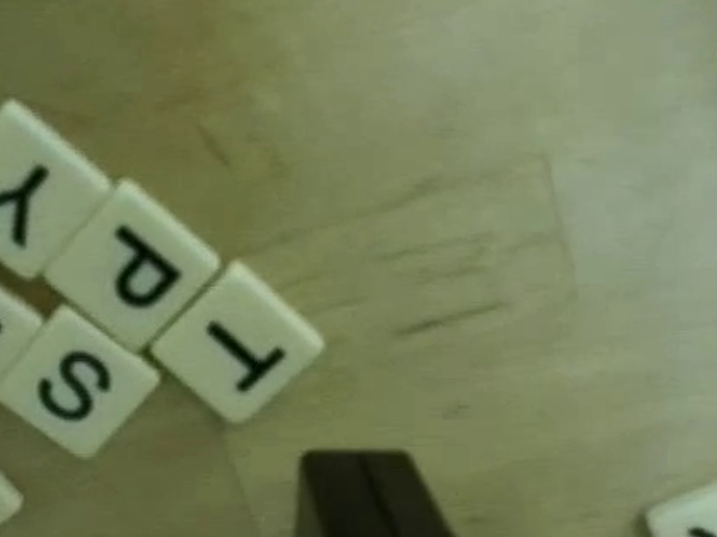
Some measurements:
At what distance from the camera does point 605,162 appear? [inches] Depth: 7.3 inches.
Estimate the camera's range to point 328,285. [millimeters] Roughly 185 millimeters from the viewpoint.
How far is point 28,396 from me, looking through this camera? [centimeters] Depth: 18.1 centimeters.
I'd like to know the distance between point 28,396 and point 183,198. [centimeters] It's about 3.7 centimeters.
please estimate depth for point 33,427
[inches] 7.4 inches, roughly.
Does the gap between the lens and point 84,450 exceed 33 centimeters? No.
